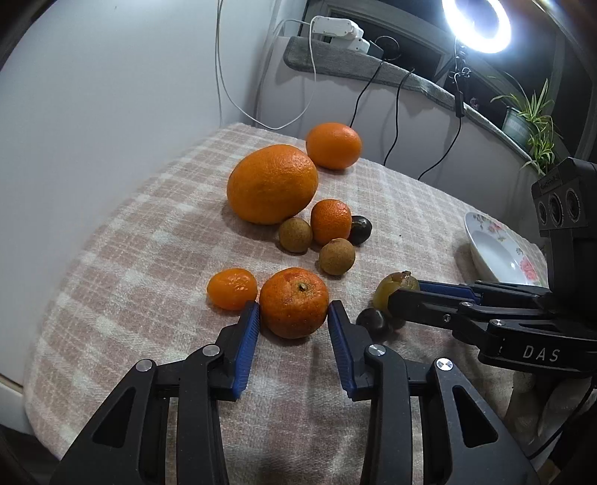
* **distance the mandarin at 294,302 to the checked cloth at 131,239:** 5 inches
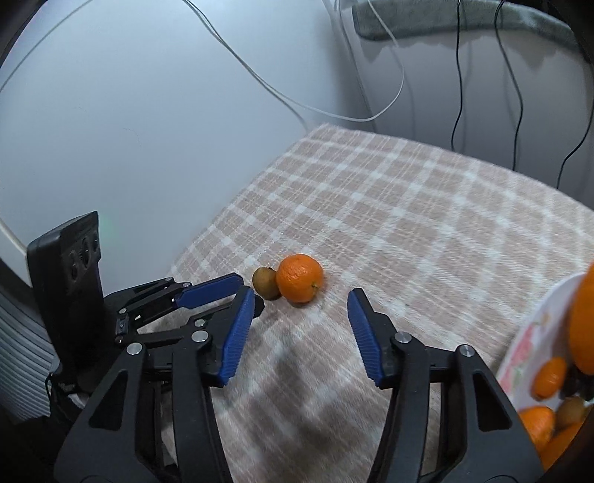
* **distance the surface at 437,136 to the tangerine at 300,278:** 16 inches
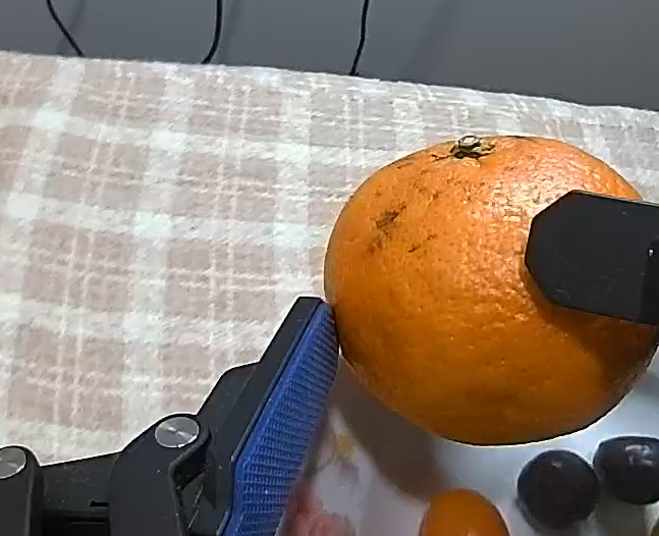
* **distance the surface at 657,475 to the surface at 176,148:** 8 inches
